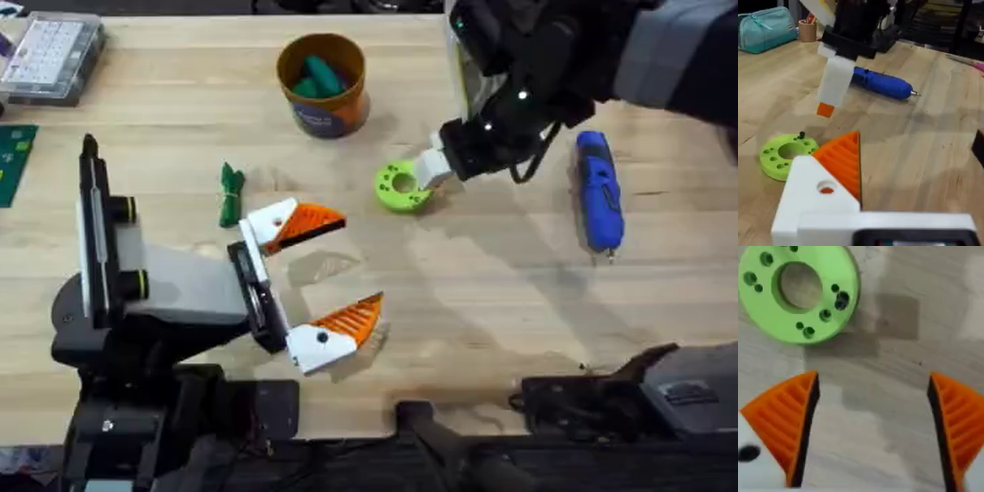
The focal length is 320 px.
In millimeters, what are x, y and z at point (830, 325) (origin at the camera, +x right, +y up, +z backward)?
(-23, 33, -247)

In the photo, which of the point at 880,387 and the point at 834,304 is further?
the point at 880,387

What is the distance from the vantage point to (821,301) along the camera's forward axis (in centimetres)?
24.2

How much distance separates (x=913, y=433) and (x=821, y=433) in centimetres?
8.8

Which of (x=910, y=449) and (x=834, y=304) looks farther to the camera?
(x=910, y=449)

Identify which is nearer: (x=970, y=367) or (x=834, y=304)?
(x=834, y=304)

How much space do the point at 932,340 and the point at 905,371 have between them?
3.6 cm

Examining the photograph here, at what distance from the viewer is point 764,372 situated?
28.7 centimetres

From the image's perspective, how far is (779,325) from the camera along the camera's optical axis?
0.249 metres

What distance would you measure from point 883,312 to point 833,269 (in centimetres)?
5.5

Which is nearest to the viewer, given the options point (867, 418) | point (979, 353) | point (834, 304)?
point (834, 304)

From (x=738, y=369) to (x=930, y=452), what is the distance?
195mm

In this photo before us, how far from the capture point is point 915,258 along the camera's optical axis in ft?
0.808

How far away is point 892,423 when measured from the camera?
30.1cm

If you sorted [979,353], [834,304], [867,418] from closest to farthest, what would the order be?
[834,304]
[979,353]
[867,418]

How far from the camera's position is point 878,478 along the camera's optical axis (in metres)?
0.325

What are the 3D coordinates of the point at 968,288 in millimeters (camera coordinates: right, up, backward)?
(85, 64, -254)

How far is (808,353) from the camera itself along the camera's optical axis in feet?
0.914

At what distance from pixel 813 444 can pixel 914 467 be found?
10.2 cm

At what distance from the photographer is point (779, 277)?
250 millimetres

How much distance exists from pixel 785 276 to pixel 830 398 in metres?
0.112

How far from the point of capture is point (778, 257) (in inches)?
9.04

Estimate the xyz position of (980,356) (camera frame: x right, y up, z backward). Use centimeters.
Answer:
(10.2, 1.1, -27.4)
